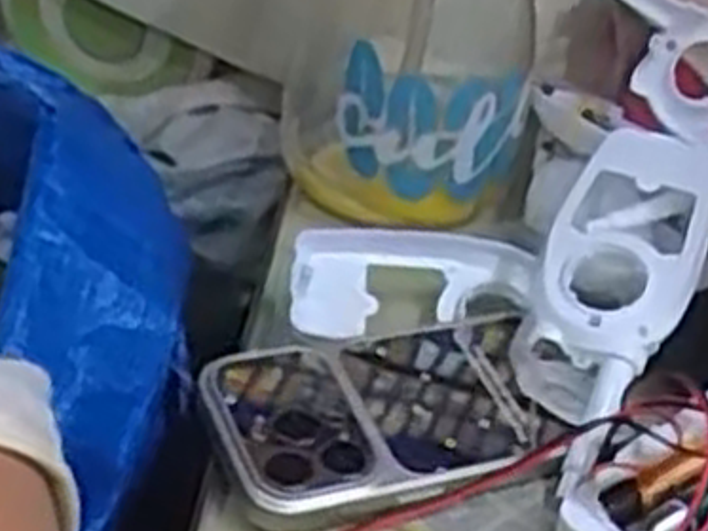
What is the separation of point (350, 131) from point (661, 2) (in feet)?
0.47

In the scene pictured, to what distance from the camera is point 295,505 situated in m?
0.43

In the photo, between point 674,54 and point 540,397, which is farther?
point 674,54

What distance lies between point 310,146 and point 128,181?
11.1cm

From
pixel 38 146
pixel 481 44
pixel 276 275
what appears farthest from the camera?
pixel 481 44

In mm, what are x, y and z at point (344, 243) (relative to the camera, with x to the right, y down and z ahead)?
(-4, -9, 552)

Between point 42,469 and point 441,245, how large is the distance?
0.28 metres

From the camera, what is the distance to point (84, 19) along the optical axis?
0.82 meters

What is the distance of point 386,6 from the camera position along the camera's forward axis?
2.288 ft

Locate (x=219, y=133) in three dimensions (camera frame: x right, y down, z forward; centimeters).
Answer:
(-7.5, -7.3, 78.0)

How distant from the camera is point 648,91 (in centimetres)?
60.2

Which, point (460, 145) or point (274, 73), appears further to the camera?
point (274, 73)

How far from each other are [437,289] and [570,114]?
0.376ft

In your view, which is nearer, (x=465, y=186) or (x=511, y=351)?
(x=511, y=351)

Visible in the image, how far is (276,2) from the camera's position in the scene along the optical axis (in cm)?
76.2

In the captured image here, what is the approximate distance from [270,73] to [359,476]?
38.9 cm

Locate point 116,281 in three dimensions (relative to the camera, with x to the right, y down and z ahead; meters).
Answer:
(-0.084, 0.006, 0.497)

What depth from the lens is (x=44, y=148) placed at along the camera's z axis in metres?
0.51

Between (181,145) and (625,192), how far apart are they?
1.043 ft

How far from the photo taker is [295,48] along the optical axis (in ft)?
2.52

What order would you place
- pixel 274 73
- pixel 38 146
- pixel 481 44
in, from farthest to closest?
pixel 274 73 > pixel 481 44 > pixel 38 146

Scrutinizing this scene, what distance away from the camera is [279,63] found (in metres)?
0.78

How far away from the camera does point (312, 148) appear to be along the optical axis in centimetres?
63.9
